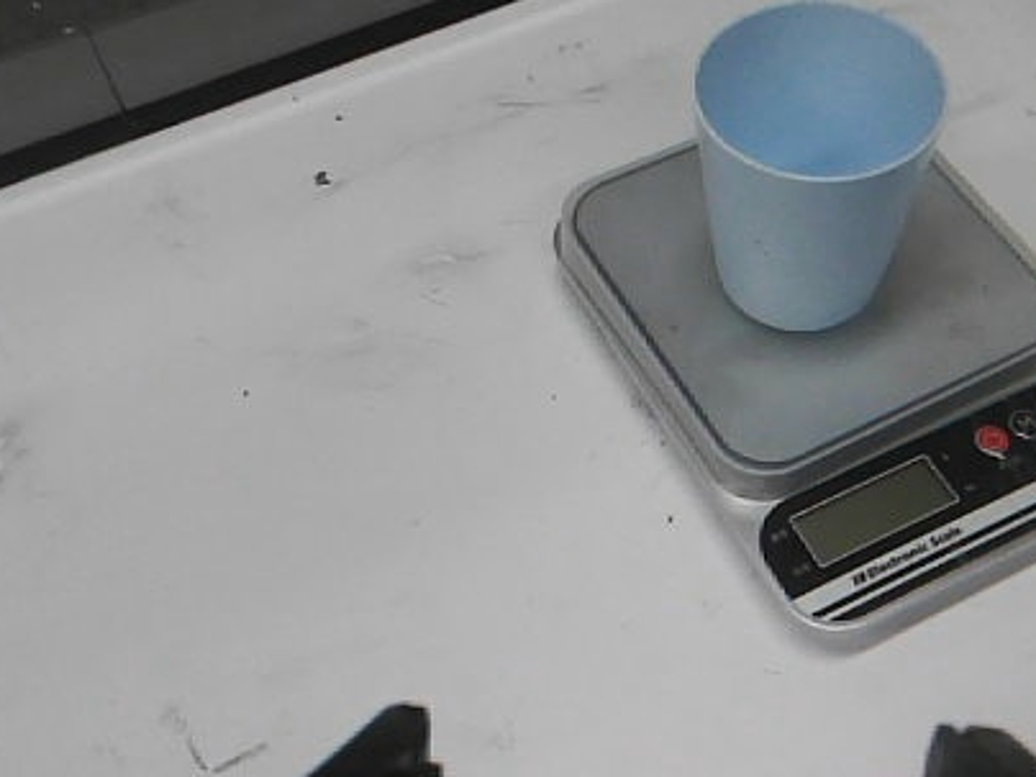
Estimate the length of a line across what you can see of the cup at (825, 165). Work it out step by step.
Actual span ≈ 6.5 cm
Edges: (701, 165), (924, 165)
Apparent span = 924 - 701 = 223 px
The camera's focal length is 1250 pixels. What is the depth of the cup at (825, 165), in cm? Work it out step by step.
Depth = focal length × actual span / apparent span = 1250 × 6.5 / 223 = 36.4 cm
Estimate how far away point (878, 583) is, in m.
0.397
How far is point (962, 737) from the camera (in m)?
0.114
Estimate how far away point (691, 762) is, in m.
0.387
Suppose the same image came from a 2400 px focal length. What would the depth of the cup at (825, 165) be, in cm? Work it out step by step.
Depth = focal length × actual span / apparent span = 2400 × 6.5 / 223 = 70.0 cm
